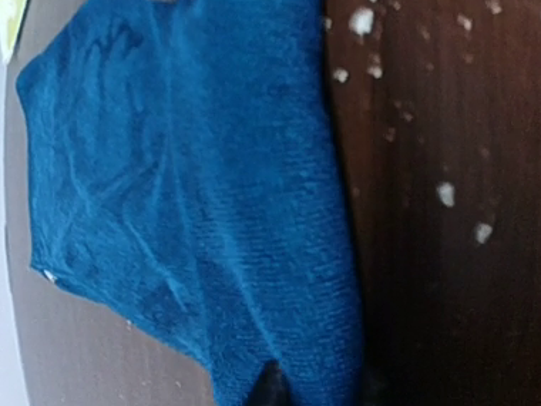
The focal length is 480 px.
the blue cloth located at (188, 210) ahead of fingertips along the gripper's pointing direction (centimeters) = 3.0
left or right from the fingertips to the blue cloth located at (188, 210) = left
